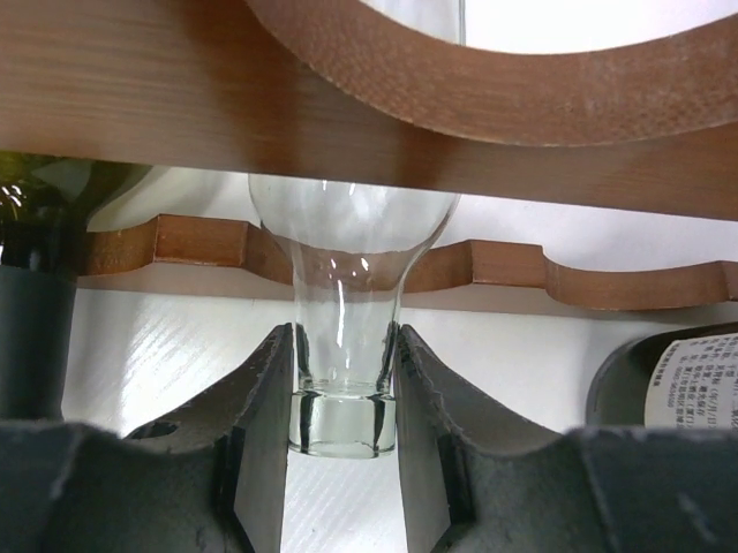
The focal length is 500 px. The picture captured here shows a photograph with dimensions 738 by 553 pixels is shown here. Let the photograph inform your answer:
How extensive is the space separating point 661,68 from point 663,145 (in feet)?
0.034

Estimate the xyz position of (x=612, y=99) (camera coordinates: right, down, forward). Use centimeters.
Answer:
(3.3, -2.4, 6.8)

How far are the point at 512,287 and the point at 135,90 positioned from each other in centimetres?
13.4

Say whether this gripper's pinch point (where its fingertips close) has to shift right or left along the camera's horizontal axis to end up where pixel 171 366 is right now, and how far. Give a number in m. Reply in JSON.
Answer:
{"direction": "left", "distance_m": 0.062}

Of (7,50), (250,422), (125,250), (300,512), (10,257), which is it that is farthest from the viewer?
(300,512)

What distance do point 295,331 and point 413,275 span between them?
2.06 inches

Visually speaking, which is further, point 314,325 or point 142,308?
point 142,308

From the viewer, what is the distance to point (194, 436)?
0.065 metres

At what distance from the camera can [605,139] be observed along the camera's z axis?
6.7 cm

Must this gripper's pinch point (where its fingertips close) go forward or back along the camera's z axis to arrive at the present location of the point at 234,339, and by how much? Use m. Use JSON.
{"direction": "forward", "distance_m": 0.029}

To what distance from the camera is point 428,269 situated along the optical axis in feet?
0.561

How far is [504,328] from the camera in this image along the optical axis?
201mm

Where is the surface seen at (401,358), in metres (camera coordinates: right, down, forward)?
(0.008, 0.020, 0.121)

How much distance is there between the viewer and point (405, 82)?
63 millimetres

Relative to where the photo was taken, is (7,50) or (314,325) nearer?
(7,50)

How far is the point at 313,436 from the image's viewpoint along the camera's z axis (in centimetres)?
12.4

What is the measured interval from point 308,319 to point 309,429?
28 millimetres

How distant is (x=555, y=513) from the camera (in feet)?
0.113

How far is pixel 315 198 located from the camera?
0.127 meters

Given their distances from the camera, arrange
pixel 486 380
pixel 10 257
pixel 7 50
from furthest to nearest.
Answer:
pixel 486 380
pixel 10 257
pixel 7 50

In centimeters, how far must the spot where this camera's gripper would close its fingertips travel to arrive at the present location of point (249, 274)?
3.4

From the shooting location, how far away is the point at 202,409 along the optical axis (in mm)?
83

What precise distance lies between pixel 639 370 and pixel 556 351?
0.033 m

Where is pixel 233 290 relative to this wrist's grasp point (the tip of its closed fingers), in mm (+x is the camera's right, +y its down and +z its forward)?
(-39, -12, 21)

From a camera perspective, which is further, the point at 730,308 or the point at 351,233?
the point at 730,308

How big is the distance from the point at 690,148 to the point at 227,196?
15.6 centimetres

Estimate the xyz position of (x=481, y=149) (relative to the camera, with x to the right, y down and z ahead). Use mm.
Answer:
(15, -17, 68)
